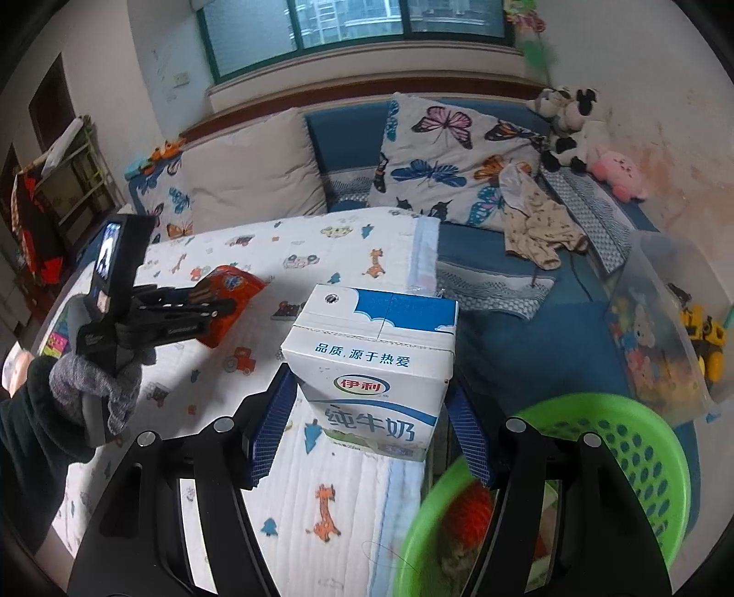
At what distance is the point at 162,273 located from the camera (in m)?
0.435

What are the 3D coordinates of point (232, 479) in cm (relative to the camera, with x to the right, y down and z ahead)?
(-3.5, 4.6, 5.5)

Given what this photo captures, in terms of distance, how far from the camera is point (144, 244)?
0.524 ft

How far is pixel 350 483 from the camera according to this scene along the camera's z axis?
7.67 inches

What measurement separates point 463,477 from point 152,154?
1.830 m

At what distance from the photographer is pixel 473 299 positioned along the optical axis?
2.193ft

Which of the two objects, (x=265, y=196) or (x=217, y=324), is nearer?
(x=217, y=324)

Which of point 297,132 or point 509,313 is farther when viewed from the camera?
point 297,132

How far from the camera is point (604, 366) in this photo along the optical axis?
0.475 meters

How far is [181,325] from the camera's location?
0.625ft

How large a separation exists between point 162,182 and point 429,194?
4.055 feet

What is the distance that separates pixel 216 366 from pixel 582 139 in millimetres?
1155

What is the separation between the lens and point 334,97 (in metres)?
1.091

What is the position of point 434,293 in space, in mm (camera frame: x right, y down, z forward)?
(74, -4, 315)

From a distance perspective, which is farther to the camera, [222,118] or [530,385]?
[222,118]

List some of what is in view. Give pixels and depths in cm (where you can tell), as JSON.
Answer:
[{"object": "green basket", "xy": [642, 455]}, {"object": "bed", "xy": [321, 496], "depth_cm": 18.9}, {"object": "orange snack wrapper", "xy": [230, 293], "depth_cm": 28.2}]

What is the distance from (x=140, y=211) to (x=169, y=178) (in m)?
0.428

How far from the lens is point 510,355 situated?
55.1cm
